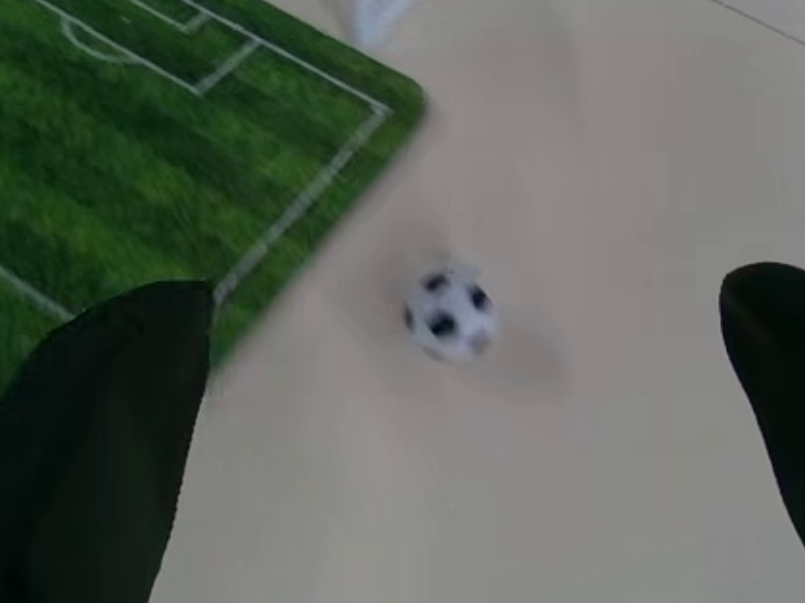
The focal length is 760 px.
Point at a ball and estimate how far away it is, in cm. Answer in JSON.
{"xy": [447, 311], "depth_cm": 18.5}
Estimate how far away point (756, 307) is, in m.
0.092
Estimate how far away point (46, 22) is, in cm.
24.3
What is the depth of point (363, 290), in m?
0.200
